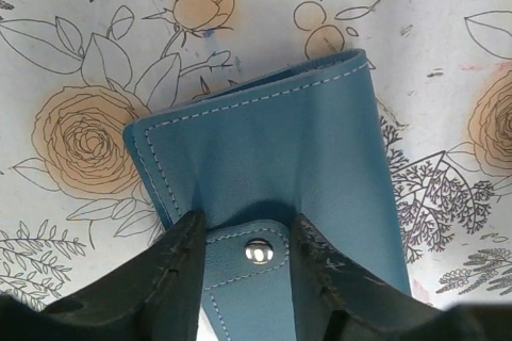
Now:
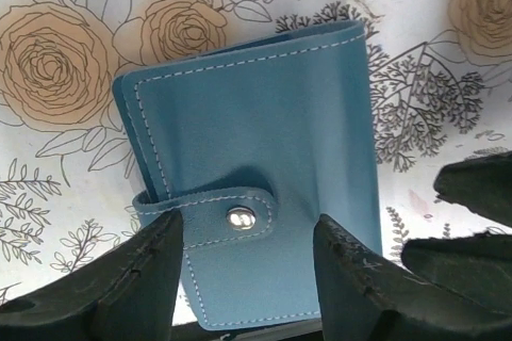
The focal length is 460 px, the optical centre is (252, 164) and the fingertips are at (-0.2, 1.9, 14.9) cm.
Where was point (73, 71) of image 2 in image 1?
[113, 148]
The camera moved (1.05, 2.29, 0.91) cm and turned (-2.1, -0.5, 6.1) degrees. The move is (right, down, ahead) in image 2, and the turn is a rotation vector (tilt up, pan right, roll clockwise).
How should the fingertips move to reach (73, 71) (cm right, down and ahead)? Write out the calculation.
In image 1: (113, 148)
Lens distortion: small
Without the rotation = (113, 148) rotated by (2.1, 0.5, -6.1) degrees = (115, 146)
Shift in y = 146 - 71 = 75 px
Pixels from centre = 146 - 164 = -18 px
Depth = (focal length * move down - pixels from centre * move ahead) / shift = (460 * 2.29 - (-18) * 0.91) / 75 = (1053.4 - (-16.38)) / 75 = 1069.78 / 75 = 14.3 cm
Right of the camera = (x - centre x) * depth / focal length = (73 - 252) * 14.3 / 460 = -5.6 cm
Down from the camera = (y - centre y) * depth / focal length = (71 - 164) * 14.3 / 460 = -2.9 cm
From the fingertips = (right, down, depth) - fingertips = (-5.6, -2.9, 14.3) - (-0.2, 1.9, 14.9) = (-5.4, -4.8, -0.6) cm
Between the fingers? no
